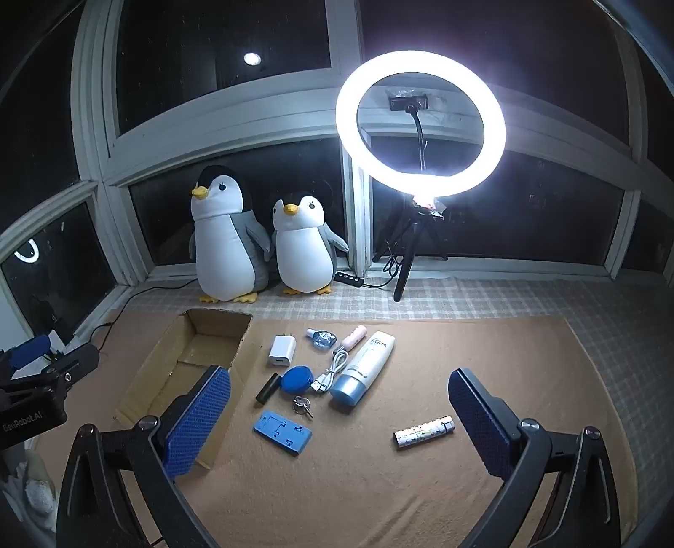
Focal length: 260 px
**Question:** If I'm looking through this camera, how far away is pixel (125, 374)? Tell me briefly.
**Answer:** Its depth is about 38.2 cm.

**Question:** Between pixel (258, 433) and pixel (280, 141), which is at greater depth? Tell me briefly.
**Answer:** Probably pixel (280, 141).

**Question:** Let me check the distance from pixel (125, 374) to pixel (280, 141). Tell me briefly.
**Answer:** About 58.2 cm apart.

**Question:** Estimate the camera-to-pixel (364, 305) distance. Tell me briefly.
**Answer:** It's about 52.6 cm away.

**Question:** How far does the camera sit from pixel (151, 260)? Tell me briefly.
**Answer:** Depth: 69.6 cm.

